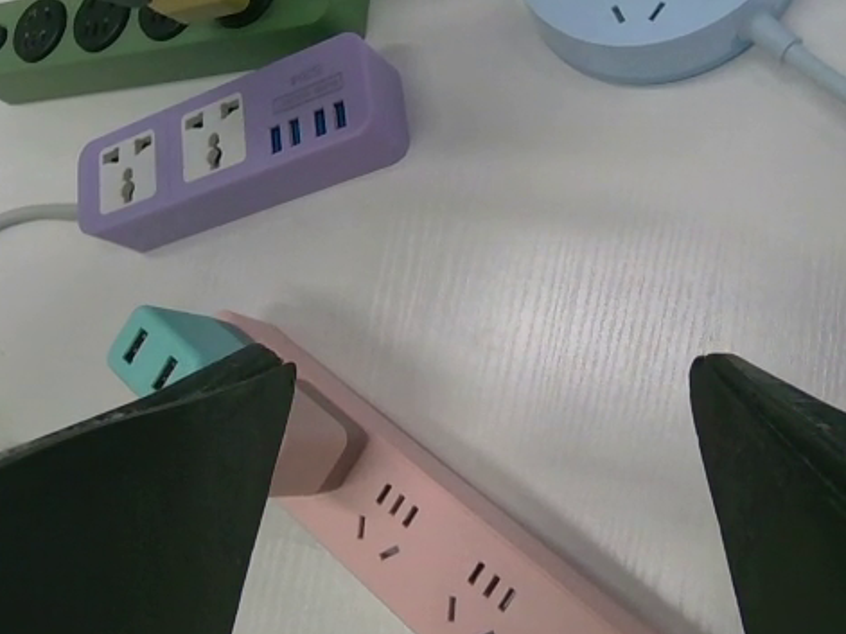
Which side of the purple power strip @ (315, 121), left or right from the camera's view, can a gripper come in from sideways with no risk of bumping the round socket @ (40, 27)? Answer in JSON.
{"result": "right"}
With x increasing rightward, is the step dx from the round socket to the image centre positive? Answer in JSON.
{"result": "yes"}
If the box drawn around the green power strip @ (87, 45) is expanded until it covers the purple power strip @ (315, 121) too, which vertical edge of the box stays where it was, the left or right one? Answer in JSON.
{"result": "left"}
